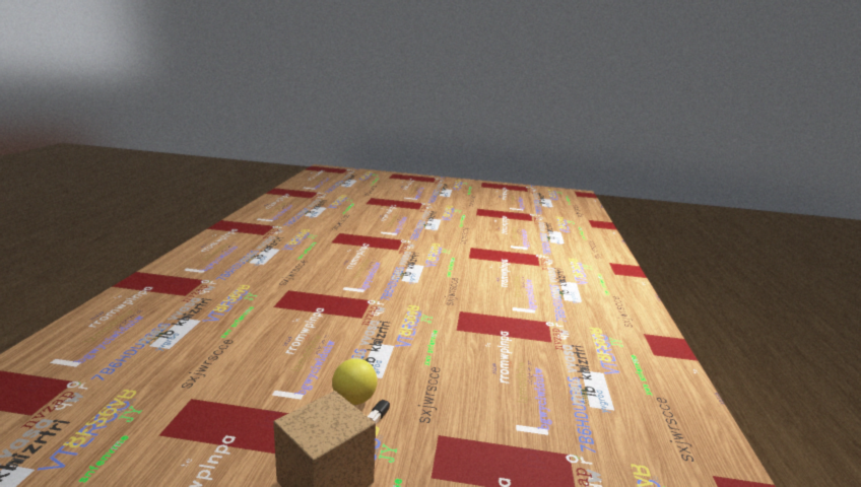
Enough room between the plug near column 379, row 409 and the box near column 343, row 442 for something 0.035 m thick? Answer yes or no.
yes
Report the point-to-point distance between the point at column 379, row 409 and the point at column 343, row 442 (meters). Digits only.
0.146
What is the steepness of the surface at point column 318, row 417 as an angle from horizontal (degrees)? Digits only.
0
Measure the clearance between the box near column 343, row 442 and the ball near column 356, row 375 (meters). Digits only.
0.056
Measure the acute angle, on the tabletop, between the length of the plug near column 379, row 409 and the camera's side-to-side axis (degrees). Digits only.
66
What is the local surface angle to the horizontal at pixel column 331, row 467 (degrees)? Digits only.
90
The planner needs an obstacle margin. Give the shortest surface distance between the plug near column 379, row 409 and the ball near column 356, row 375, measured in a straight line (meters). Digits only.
0.011
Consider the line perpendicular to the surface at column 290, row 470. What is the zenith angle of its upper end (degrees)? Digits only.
90
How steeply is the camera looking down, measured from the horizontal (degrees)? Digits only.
21
